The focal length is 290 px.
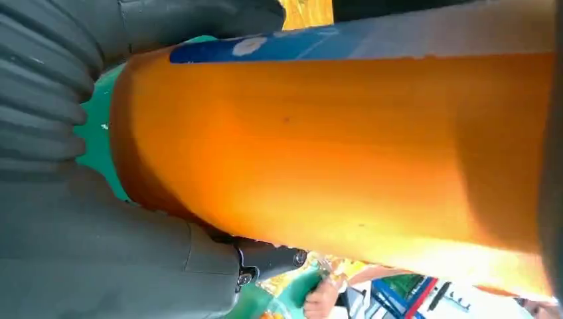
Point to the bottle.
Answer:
[332, 147]

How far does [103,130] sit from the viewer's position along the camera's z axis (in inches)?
8.12
